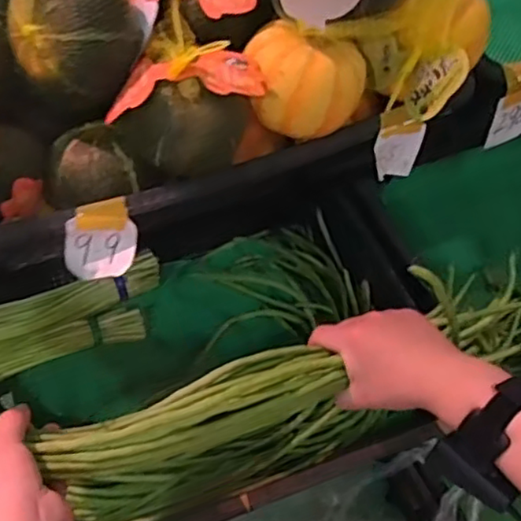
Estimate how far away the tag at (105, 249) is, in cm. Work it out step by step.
Opposite edges: (64, 249), (137, 249)
Real size ≈ 5.9 cm
Apparent size = 137 − 64 = 73 px
Focal length ≈ 630 px
Distance = focal length × real size / apparent size = 630 × 5.9 / 73 = 50.9 cm
